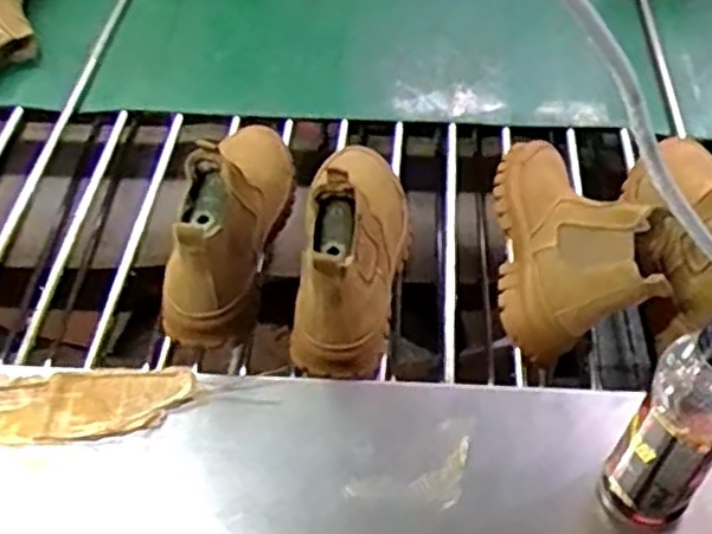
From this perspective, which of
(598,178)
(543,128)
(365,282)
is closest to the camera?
(365,282)

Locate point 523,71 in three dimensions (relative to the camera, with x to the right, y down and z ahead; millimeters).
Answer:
(246, -288, 1184)

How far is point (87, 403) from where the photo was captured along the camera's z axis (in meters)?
0.71

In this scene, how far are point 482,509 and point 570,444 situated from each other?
101 millimetres

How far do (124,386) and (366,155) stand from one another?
13.68 inches

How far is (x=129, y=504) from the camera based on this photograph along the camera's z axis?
2.176ft

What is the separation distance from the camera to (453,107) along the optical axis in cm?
102.0

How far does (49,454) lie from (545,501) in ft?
1.37

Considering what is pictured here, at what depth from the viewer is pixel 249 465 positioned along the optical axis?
681 mm

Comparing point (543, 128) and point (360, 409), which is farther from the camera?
point (543, 128)

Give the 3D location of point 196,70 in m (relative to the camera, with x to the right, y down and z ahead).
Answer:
(-0.213, -0.263, 1.091)

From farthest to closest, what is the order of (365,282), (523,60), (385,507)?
(523,60) > (365,282) > (385,507)

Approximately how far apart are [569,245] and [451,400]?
0.661 ft

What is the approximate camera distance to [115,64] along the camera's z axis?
3.591 ft

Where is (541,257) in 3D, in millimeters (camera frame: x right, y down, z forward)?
(184, -9, 796)

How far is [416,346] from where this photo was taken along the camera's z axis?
128.8 cm

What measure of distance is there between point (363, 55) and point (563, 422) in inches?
23.80

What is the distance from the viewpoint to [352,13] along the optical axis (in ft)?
3.82

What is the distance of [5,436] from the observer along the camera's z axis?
69.3 cm

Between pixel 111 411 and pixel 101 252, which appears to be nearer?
pixel 111 411

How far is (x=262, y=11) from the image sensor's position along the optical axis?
1.13m

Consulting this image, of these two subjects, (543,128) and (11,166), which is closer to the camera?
(543,128)

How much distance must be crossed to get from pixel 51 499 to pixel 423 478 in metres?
0.30
